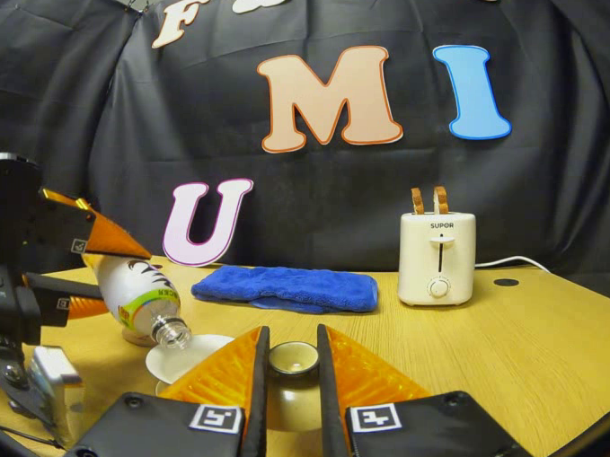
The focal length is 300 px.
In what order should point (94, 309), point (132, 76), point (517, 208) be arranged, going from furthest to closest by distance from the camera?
point (132, 76), point (517, 208), point (94, 309)

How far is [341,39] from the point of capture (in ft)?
2.249

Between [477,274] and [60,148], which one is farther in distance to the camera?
[60,148]

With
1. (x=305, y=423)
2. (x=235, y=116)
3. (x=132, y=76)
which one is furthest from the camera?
(x=132, y=76)

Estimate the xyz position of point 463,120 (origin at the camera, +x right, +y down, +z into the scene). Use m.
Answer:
(0.407, -0.300, 0.606)

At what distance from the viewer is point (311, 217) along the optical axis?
31.34 inches

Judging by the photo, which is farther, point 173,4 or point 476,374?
point 173,4

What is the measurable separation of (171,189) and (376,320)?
0.840 meters

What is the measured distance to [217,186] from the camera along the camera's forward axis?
2.884 ft

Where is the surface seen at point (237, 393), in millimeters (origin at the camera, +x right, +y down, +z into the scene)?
(-23, 68, 85)

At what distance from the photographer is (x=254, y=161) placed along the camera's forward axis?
82.5 centimetres

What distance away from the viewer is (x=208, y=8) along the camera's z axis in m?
0.821

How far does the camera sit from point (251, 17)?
0.759 metres

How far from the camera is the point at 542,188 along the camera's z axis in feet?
1.768

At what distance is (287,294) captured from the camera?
18.57 inches

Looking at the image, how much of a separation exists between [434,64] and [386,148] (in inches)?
12.49

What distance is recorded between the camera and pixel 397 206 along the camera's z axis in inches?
28.11

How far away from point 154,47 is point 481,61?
1327 millimetres

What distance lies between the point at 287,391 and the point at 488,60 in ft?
2.919

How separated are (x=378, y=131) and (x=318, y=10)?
0.546 metres

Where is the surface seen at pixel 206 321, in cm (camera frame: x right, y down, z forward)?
(-15.1, 16.7, 40.9)

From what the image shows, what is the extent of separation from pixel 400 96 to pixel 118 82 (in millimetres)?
1292

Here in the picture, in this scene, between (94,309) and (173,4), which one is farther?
(173,4)
